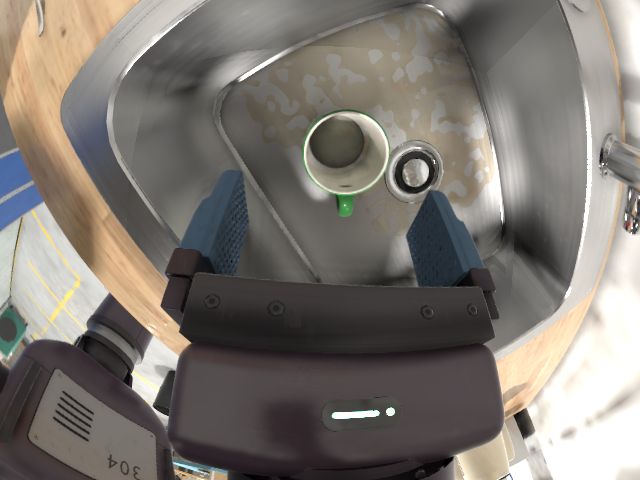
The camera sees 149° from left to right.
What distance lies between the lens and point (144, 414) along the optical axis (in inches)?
10.81

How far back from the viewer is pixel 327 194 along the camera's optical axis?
32.6cm

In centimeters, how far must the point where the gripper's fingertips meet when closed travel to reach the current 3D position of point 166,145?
16.3

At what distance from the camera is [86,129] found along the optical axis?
0.108 metres

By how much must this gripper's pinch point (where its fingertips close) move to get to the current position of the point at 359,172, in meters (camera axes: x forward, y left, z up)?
(0.130, -0.035, 0.055)

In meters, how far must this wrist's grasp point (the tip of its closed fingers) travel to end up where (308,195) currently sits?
0.202

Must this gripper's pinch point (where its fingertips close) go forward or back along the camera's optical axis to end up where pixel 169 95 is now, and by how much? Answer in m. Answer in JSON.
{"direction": "forward", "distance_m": 0.034}

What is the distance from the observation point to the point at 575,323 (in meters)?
0.286

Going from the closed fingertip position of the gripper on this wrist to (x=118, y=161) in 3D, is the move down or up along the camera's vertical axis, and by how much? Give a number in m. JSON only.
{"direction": "up", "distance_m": 0.036}

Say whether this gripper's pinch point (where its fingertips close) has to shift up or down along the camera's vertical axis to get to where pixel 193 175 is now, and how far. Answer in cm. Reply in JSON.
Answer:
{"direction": "up", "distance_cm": 4.1}

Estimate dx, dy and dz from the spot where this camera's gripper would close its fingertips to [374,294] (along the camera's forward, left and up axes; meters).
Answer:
(-0.062, -0.008, -0.034)

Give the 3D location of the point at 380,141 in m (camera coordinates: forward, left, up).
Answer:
(0.217, -0.057, 0.094)

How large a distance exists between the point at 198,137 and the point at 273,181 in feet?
0.380

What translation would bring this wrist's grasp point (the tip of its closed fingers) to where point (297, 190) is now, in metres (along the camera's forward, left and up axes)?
(0.192, 0.038, 0.047)

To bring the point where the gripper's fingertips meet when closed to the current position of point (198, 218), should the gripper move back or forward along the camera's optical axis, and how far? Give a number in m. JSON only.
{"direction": "back", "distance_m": 0.042}

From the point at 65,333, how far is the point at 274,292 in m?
3.803

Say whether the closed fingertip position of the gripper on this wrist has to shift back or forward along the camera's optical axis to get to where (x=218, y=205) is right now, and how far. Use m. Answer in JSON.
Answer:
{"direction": "back", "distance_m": 0.036}

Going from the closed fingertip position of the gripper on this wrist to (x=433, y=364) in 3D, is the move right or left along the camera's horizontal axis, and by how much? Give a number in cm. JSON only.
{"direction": "right", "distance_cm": 2.2}

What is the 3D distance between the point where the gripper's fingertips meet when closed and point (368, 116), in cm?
11.2
